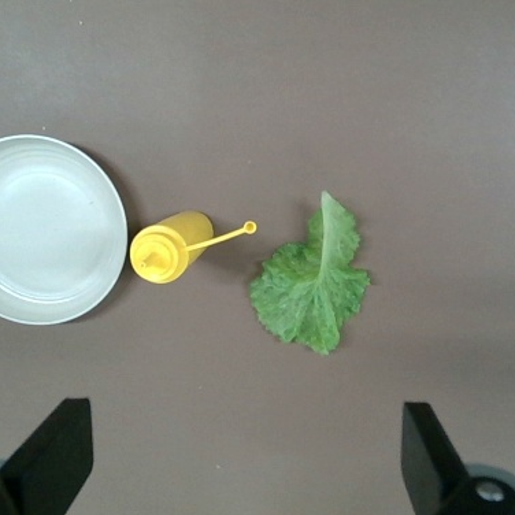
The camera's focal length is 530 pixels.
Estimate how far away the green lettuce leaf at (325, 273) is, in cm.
56.3
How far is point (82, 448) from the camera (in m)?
0.145
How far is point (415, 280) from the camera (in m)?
0.565
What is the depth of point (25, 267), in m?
0.570
